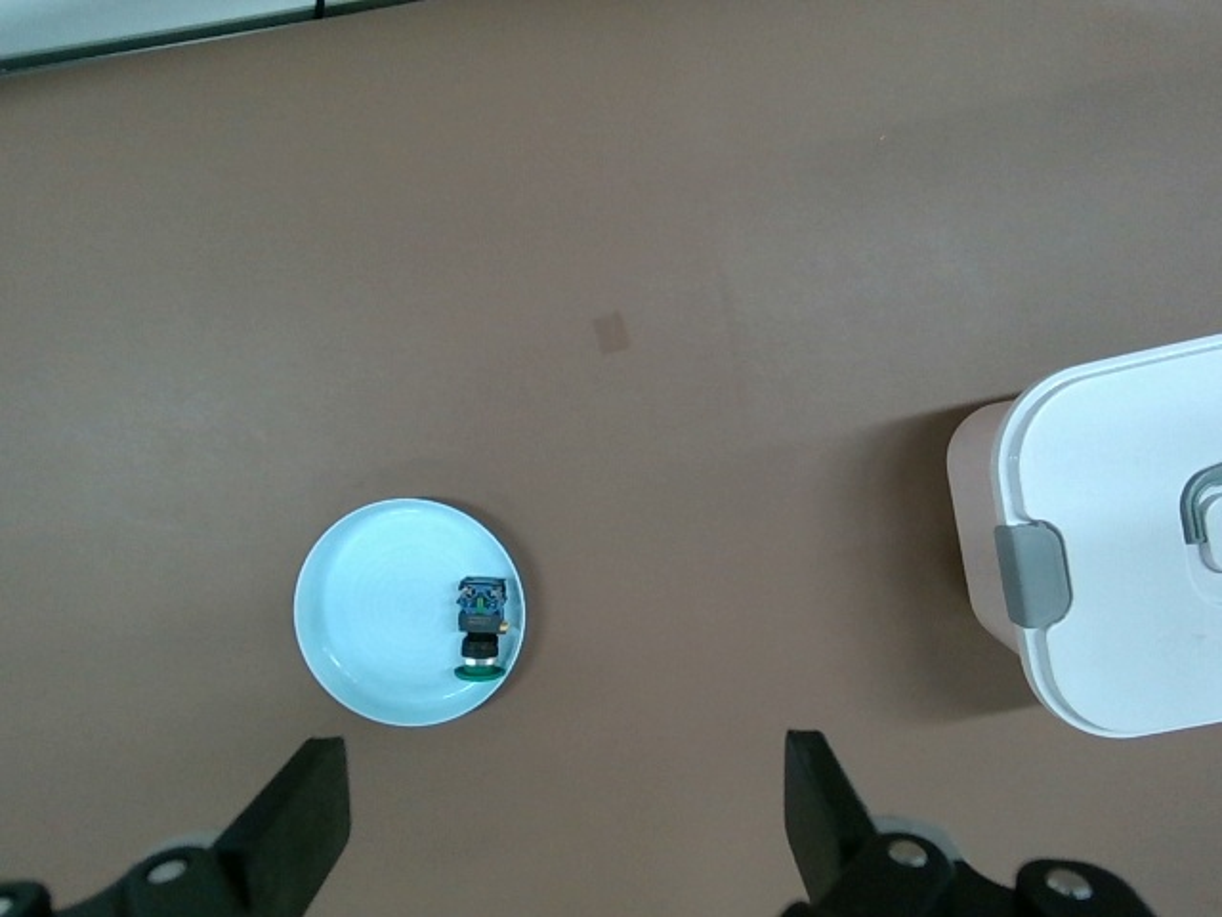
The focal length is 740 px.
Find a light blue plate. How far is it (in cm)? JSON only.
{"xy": [373, 612], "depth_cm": 59.9}
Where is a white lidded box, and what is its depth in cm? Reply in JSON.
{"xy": [1127, 537], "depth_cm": 44.5}
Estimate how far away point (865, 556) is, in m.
0.601
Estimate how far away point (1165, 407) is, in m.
0.441
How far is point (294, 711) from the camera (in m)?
0.607
